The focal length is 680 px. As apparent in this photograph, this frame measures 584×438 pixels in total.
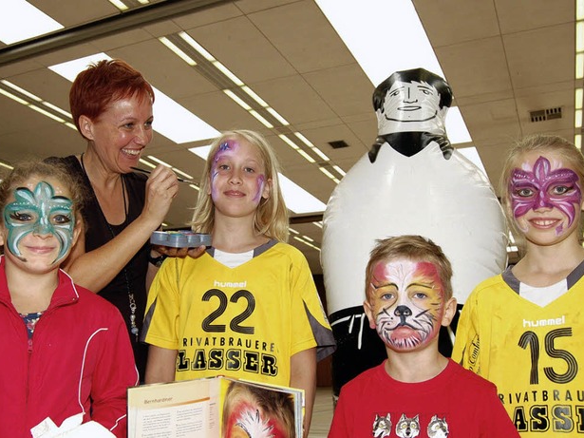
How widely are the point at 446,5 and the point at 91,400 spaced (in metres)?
3.90

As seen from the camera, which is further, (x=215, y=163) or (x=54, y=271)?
(x=215, y=163)

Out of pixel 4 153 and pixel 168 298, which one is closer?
pixel 168 298

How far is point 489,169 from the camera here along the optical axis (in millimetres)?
8792

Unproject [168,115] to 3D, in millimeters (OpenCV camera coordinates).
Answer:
(-1262, -1058, 6932)

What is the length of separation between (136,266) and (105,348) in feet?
1.81

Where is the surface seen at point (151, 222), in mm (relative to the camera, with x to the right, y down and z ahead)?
(-441, 12, 2130)

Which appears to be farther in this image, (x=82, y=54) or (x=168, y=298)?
(x=82, y=54)

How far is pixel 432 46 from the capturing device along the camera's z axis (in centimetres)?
546

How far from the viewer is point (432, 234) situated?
2.30 meters

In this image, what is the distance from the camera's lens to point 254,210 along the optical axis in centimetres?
236

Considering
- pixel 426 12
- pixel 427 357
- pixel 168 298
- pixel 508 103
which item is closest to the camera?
pixel 427 357

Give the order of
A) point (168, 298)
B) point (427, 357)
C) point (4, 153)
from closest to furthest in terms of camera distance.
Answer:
point (427, 357) < point (168, 298) < point (4, 153)

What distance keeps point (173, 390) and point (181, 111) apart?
555cm

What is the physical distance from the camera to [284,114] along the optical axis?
22.8ft

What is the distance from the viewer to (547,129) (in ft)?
24.5

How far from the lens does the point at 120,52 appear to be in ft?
18.3

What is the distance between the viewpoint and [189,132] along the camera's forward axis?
740cm

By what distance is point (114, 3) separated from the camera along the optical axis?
15.9ft

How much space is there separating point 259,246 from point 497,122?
18.2ft

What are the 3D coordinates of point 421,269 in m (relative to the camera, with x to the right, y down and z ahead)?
(0.34, 0.13, 1.79)

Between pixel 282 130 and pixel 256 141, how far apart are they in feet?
16.9

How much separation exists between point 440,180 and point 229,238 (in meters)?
0.76
